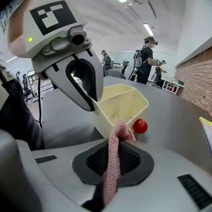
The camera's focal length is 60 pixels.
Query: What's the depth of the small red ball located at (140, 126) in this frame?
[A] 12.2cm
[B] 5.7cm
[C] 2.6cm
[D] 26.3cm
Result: [A] 12.2cm
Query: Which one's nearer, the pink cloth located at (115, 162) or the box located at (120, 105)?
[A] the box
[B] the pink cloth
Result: [B] the pink cloth
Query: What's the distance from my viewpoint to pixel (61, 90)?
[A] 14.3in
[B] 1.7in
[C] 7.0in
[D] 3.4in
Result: [D] 3.4in
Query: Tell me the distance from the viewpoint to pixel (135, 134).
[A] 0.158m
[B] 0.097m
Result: [A] 0.158m
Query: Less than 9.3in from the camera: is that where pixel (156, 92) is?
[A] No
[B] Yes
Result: [A] No
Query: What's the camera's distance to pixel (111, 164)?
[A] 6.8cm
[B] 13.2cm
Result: [A] 6.8cm
